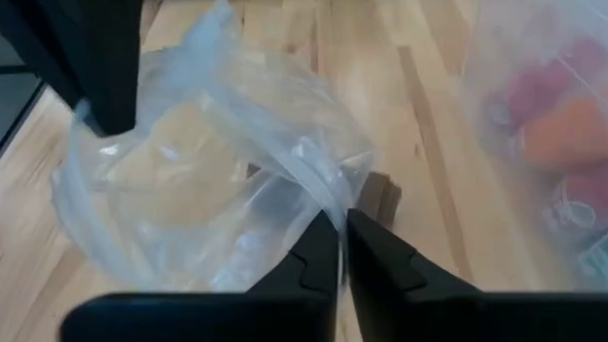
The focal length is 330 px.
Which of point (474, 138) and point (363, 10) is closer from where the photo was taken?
point (474, 138)

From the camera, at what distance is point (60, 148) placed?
1.075 feet

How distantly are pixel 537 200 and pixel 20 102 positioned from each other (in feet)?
1.71

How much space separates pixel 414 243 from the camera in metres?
0.24

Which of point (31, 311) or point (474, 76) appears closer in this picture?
point (31, 311)

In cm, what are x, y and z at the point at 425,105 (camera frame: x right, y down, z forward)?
(11.4, -6.2, 31.1)

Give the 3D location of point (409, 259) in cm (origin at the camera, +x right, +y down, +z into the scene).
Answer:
(2.2, 1.9, 7.0)

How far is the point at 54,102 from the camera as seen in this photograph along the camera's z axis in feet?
1.21

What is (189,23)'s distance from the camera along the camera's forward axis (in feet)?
1.42

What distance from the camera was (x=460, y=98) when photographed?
31.1 cm

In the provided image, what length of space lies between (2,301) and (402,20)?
0.46m

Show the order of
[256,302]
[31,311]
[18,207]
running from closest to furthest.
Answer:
1. [256,302]
2. [31,311]
3. [18,207]

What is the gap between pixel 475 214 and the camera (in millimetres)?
243

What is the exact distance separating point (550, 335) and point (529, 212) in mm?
248

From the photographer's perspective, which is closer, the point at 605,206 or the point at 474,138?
the point at 605,206

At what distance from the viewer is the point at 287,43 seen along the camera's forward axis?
1.267 feet

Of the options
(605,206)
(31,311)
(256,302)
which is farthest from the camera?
(31,311)

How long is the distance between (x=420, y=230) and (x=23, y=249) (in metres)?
0.31

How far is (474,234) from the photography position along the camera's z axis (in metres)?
0.23

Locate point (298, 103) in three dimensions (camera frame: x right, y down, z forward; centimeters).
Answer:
(-0.5, -6.5, 32.0)

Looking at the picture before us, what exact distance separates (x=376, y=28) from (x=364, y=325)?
371 mm

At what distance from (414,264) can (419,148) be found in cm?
23.2

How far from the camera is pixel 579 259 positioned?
211 millimetres
